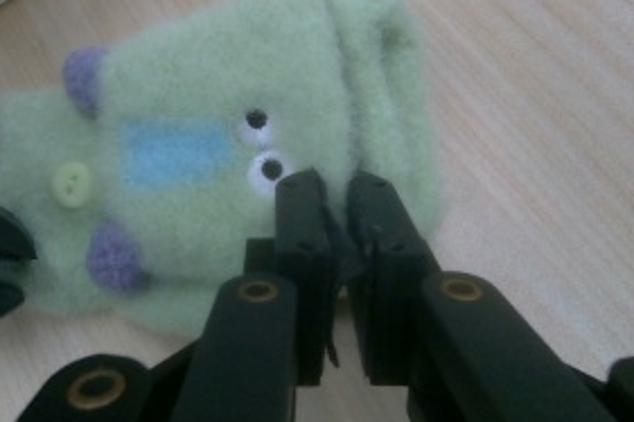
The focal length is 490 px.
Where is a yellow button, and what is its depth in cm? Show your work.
Pixel: (73, 174)
Edge pixels: (72, 161), (72, 206)
Span in the image = 206 - 161 = 45 px
Physical span ≈ 1.1 cm
Distance from the camera = focal length · physical span / span in the image = 490 · 1.1 / 45 = 12.0 cm
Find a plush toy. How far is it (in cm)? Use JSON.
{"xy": [265, 89], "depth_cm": 9.2}
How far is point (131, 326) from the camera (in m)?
0.115
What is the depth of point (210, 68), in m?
0.094
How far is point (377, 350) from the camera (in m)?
0.074
